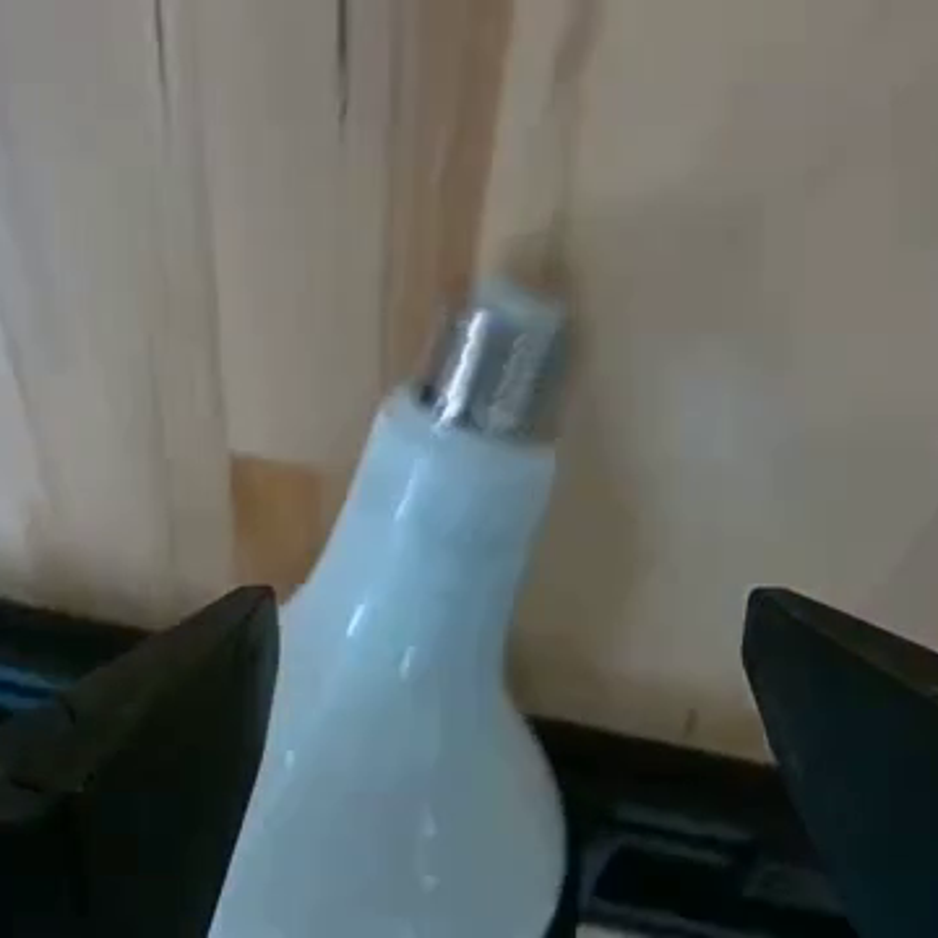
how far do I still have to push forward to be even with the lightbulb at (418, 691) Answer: about 1.4 inches
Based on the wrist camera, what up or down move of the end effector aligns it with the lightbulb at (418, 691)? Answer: down: 1.4 inches
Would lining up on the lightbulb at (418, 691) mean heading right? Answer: no
